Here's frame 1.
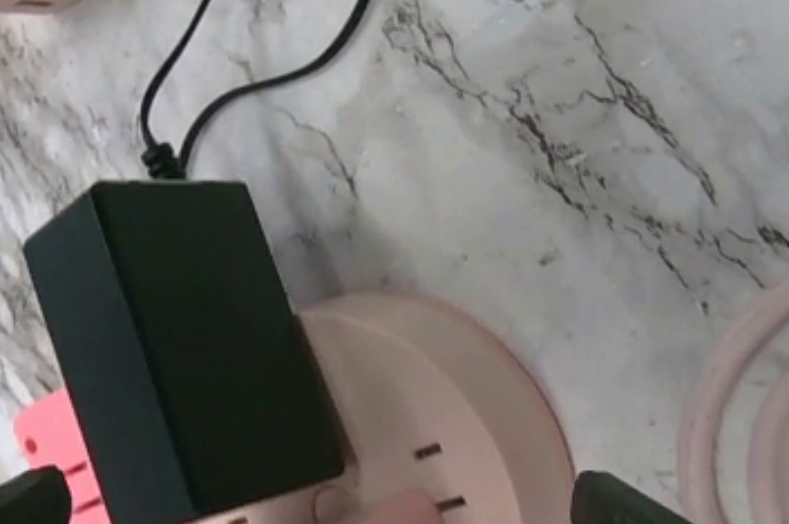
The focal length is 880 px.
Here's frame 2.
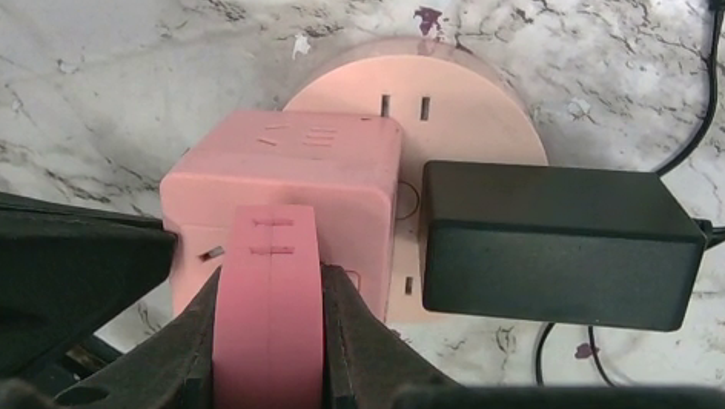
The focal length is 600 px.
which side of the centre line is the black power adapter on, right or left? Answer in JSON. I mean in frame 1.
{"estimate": "left"}
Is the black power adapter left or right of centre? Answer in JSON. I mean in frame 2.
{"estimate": "right"}
